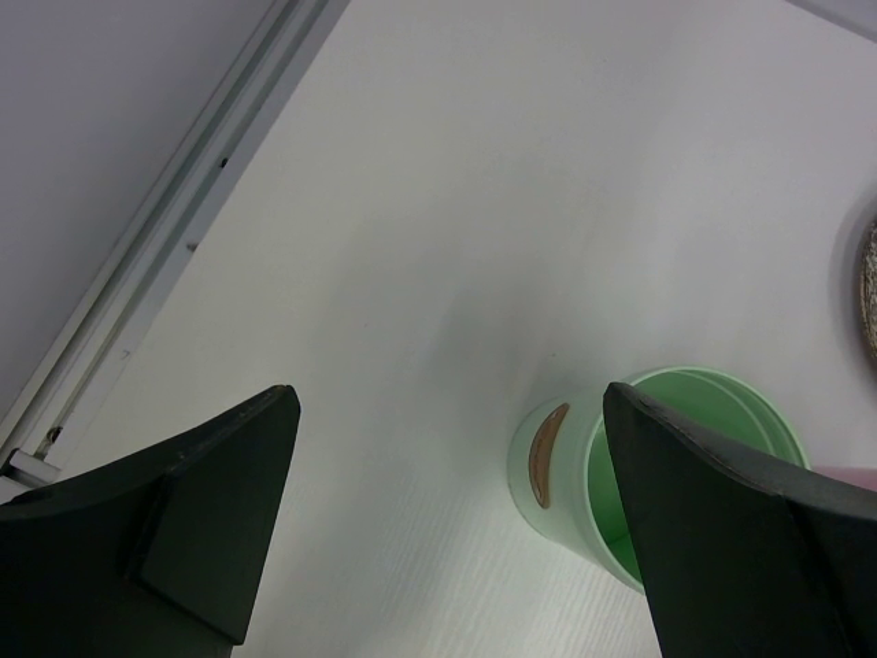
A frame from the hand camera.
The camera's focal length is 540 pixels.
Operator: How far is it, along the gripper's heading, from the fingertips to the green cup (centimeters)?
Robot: 3.0
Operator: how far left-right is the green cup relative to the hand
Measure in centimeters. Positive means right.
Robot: 5.5
